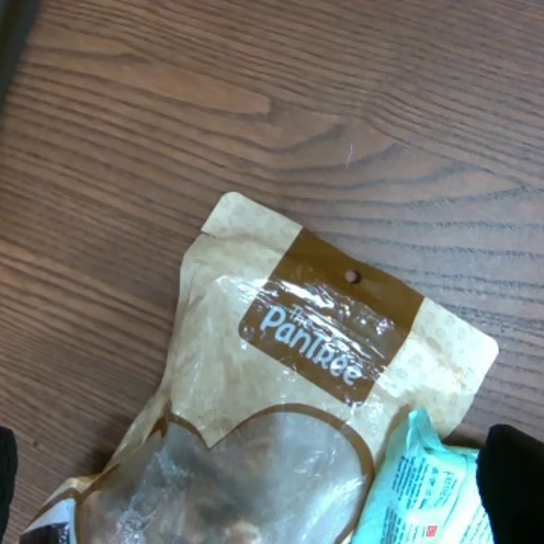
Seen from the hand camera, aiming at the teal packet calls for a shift down.
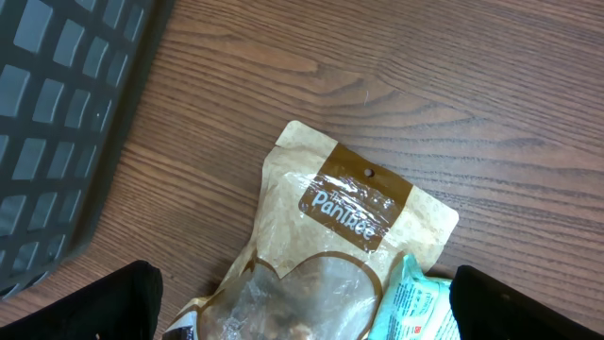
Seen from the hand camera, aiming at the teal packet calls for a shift down.
